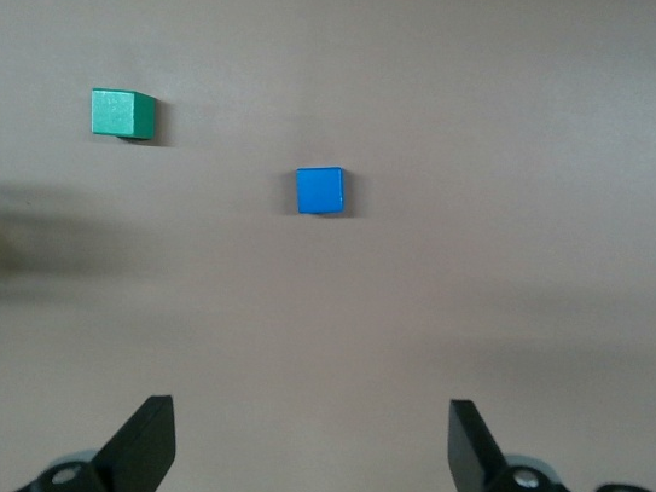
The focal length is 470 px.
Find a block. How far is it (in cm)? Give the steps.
Position in the image: (122, 114)
Edge pixels: (121, 136), (124, 90)
Apparent size = √((124 - 121)² + (136 - 90)²) = 46 px
Actual size ≈ 5.0 cm
Depth = focal length · actual size / apparent size = 470 · 5.0 / 46 = 51.1 cm
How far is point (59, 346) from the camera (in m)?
0.606
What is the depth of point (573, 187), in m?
0.558
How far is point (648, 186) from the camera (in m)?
0.555
